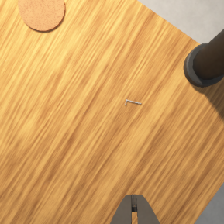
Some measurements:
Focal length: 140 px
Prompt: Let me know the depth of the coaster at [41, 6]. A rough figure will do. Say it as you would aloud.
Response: Thirty-five centimetres.

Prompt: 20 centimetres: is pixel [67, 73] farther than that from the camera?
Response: Yes.

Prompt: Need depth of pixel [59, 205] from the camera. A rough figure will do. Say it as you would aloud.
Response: Thirty-four centimetres.

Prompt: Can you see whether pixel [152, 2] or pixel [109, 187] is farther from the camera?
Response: Pixel [152, 2].

